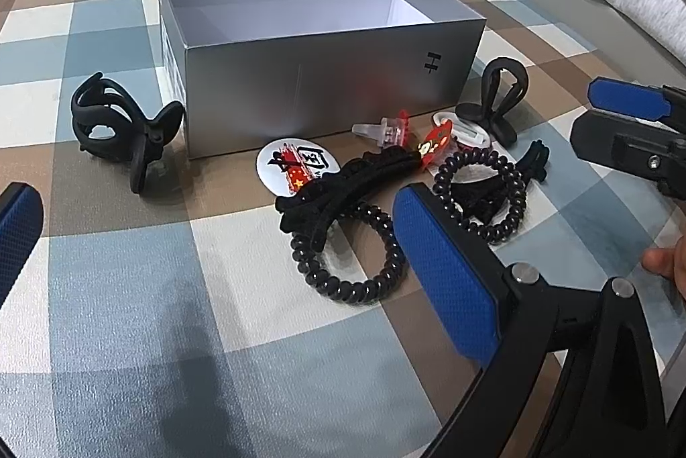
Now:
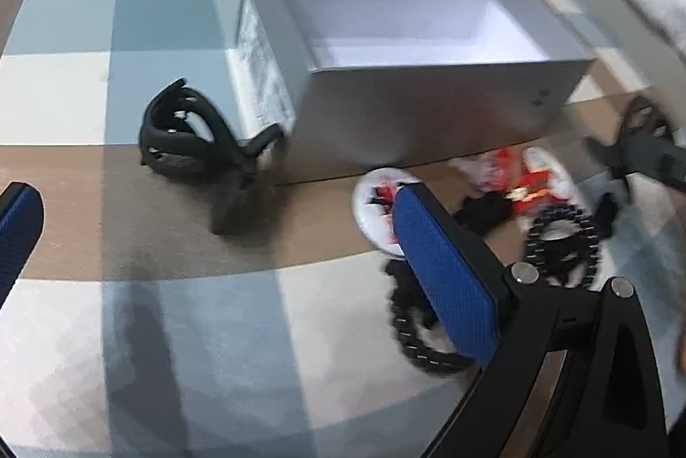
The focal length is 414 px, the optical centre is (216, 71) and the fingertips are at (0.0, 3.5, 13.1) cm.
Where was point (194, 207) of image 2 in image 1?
[122, 179]
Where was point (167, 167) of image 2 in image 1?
[94, 142]
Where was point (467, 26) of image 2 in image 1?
[376, 19]
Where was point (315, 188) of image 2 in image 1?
[225, 160]
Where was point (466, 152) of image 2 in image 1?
[368, 119]
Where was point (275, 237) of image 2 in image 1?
[189, 198]
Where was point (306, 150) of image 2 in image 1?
[204, 122]
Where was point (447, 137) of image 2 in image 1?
[345, 106]
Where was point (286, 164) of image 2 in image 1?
[190, 137]
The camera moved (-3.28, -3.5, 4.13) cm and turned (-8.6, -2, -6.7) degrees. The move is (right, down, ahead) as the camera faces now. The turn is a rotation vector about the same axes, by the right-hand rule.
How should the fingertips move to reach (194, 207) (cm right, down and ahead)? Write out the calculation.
In image 1: (122, 179)
Lens distortion: small
With the camera's turn undone = (122, 179) rotated by (8.6, 2, 6.7) degrees = (131, 104)
Shift in y = 104 - 207 = -103 px
Pixels from centre = 104 - 71 = 33 px
Depth = (focal length * move down - pixels from centre * move ahead) / shift = (414 * (-3.5) - 33 * 4.13) / (-103) = (-1449 - 136.29) / (-103) = -1585.29 / (-103) = 15.4 cm
Right of the camera ~ -0.9 cm
Down from the camera ~ 5.2 cm
From the fingertips = (right, down, depth) - fingertips = (-0.9, 5.2, 15.4) - (0.0, 3.5, 13.1) = (-0.9, 1.7, 2.3) cm
Between the fingers? no
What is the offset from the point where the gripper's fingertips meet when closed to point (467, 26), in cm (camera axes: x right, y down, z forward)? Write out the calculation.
In image 1: (376, 19)
Lens distortion: too large to triangulate
Depth ~ 25.1 cm
Right of the camera ~ 17.6 cm
Down from the camera ~ -3.2 cm
From the fingertips = (right, down, depth) - fingertips = (17.6, -3.2, 25.1) - (0.0, 3.5, 13.1) = (17.6, -6.7, 12.0) cm
Between the fingers? no
